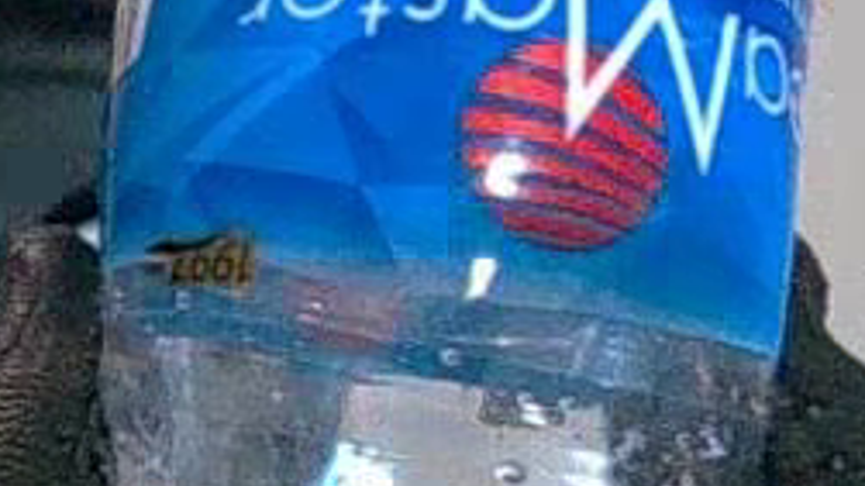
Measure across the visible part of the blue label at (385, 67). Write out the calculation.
Physical size ≈ 3.9 cm
Edge pixels: (117, 36), (798, 117)
Size in the image = √((798 - 117)² + (117 - 36)²) = 686 px
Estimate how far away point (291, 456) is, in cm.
7.1
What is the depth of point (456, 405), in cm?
7.0
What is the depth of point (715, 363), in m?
0.071
